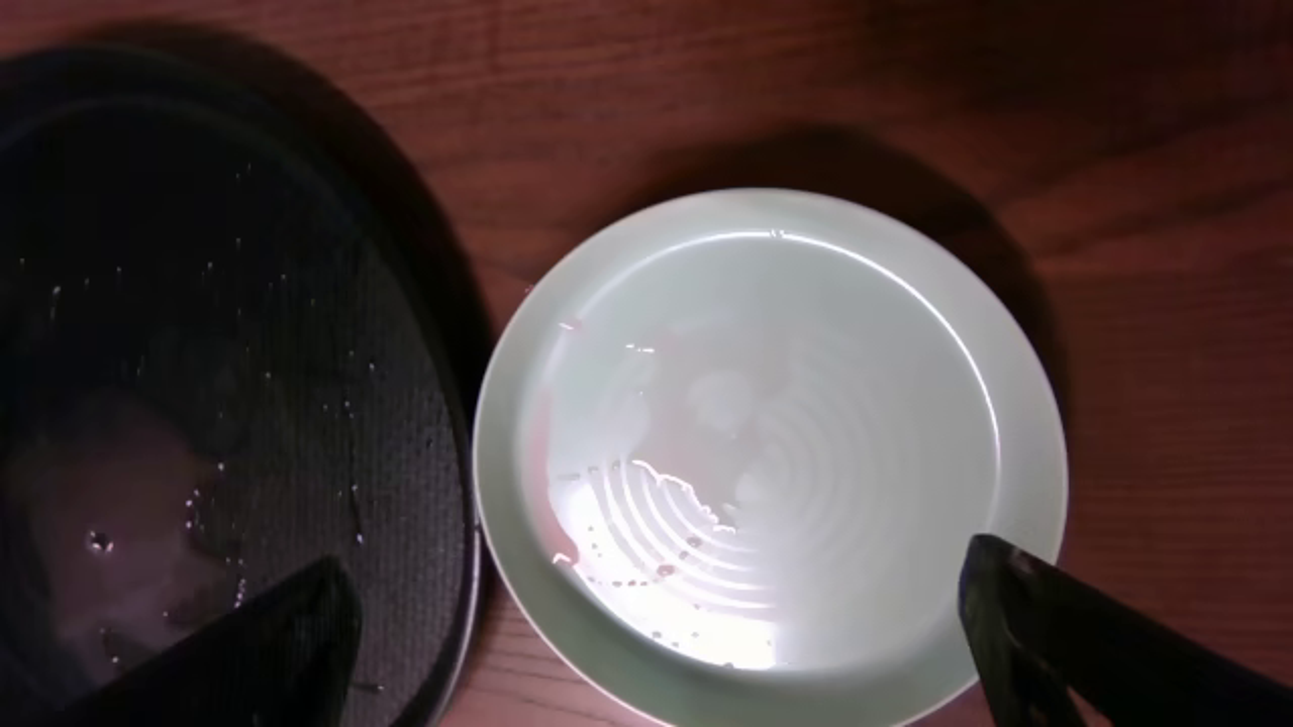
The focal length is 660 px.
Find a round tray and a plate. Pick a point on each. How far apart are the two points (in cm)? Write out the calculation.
Round tray: pixel (203, 404), depth: about 29.3 cm
Plate: pixel (768, 445), depth: about 22.7 cm
Offset in the image plane: about 24.2 cm
Depth offset = 29.3 - 22.7 = 6.6 cm
Straight-line distance = sqrt(offset in the image plane^2 + depth offset^2) = sqrt(24.2^2 + 6.6^2) = 25.1 cm
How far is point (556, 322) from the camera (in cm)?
22.5
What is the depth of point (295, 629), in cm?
7.7
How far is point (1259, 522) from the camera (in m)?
0.20
